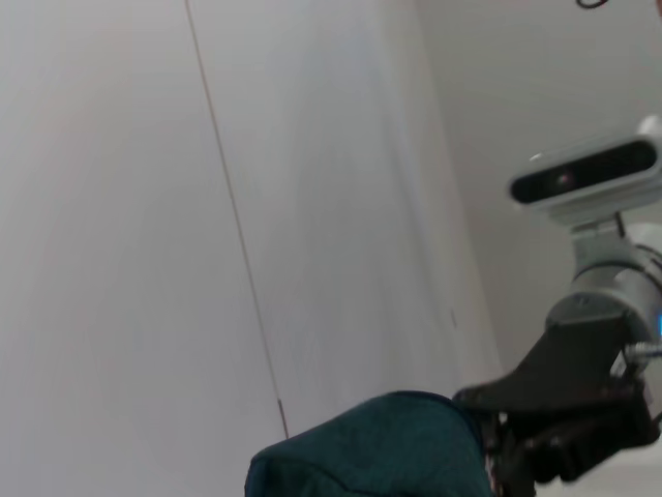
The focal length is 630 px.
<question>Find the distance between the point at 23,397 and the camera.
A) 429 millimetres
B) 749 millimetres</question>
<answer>A</answer>
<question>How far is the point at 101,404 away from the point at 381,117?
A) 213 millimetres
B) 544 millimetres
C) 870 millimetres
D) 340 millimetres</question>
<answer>C</answer>
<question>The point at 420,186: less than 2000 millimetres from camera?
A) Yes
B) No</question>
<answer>A</answer>
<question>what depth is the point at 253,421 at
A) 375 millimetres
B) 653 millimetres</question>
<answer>B</answer>
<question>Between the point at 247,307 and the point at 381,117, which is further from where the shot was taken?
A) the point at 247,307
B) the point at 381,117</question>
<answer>B</answer>
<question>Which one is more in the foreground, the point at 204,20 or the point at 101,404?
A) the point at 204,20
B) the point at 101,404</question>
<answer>B</answer>
